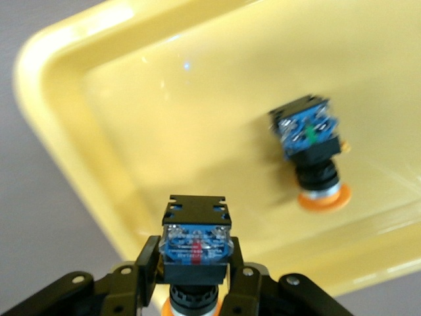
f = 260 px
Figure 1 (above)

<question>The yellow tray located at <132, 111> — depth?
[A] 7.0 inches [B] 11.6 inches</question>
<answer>A</answer>
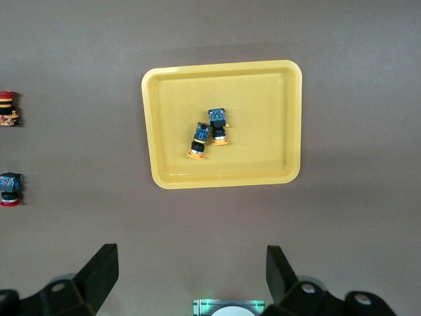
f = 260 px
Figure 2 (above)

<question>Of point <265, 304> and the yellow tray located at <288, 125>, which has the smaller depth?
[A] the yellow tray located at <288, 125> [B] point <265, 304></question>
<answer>A</answer>
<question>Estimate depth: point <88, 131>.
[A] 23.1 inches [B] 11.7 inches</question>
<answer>A</answer>
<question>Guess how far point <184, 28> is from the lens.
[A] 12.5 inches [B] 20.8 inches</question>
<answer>B</answer>
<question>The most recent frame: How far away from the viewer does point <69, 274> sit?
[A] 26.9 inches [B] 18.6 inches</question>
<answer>A</answer>
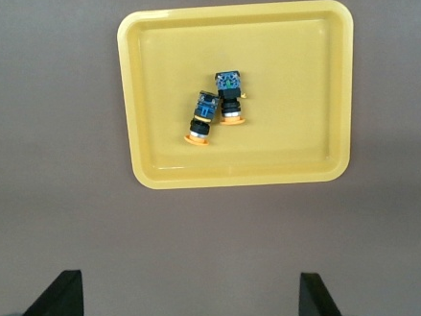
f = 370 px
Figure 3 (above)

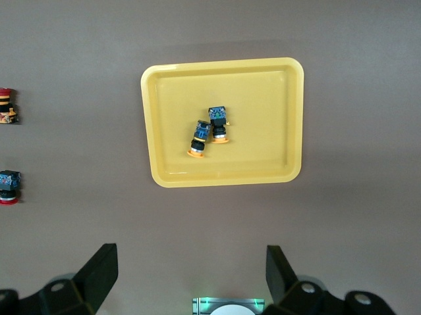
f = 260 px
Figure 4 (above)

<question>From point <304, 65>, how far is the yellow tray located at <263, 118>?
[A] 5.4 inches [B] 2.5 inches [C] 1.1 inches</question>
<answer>A</answer>
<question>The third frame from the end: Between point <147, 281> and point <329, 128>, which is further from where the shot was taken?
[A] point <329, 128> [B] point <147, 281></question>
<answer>B</answer>
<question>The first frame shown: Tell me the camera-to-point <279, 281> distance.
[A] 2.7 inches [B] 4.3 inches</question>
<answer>B</answer>
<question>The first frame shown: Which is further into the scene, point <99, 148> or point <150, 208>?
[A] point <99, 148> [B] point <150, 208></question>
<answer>B</answer>
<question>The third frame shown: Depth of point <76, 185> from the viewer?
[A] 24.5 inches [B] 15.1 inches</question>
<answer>A</answer>
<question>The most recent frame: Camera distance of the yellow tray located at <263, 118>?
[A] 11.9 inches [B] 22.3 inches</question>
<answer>B</answer>
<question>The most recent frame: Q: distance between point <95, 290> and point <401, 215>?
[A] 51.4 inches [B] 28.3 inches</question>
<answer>B</answer>
